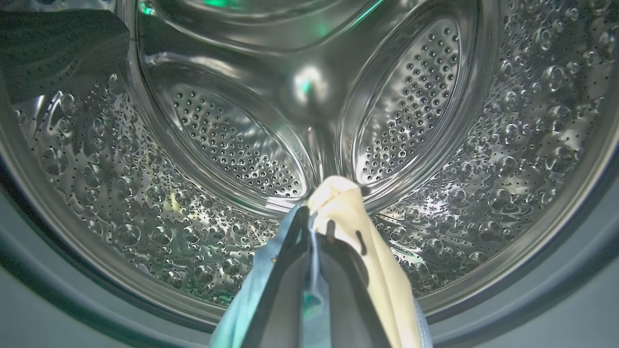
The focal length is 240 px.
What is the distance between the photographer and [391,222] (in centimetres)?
35.5

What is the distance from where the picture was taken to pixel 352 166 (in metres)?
0.388
